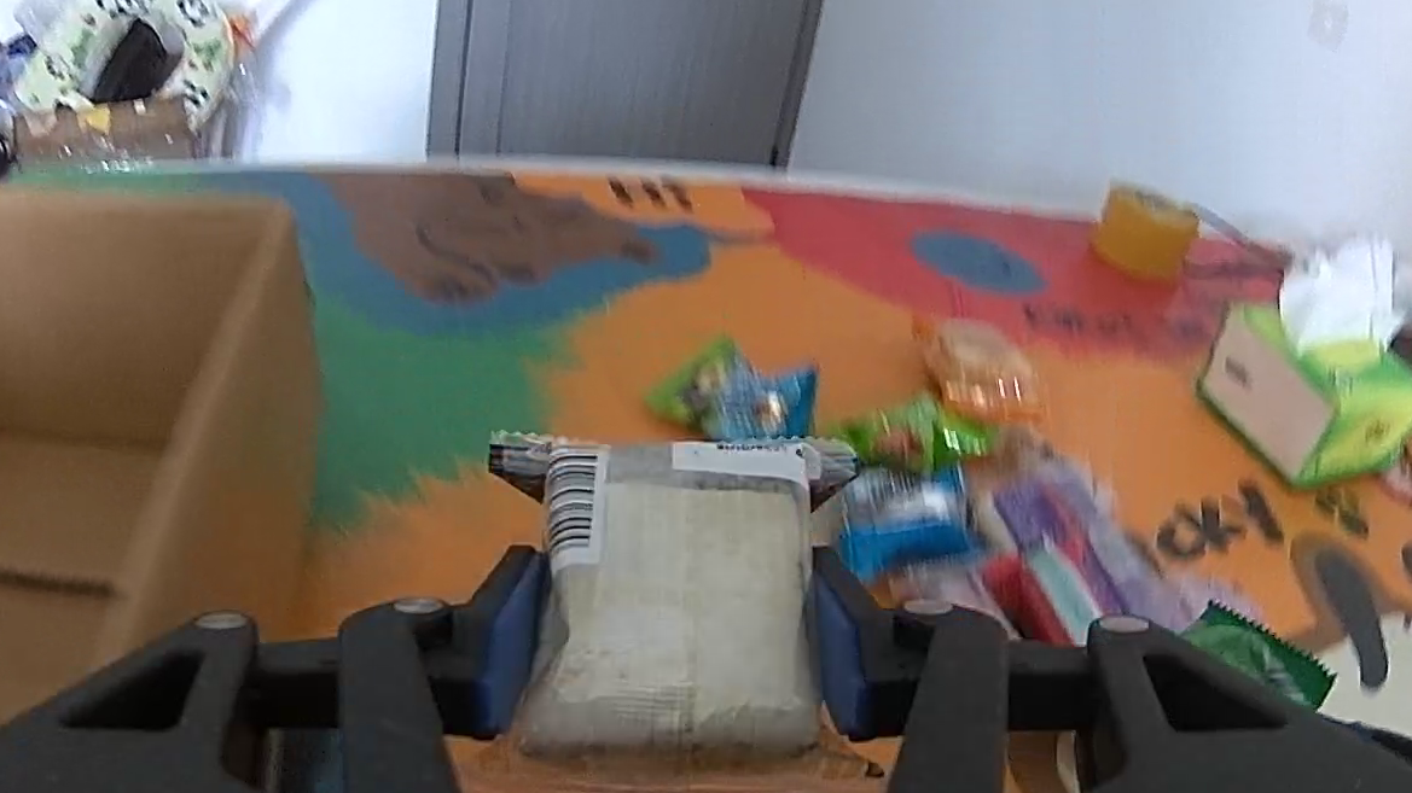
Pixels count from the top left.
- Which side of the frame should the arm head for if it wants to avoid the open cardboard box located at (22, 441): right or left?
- right
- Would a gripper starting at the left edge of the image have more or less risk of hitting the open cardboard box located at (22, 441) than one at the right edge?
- more
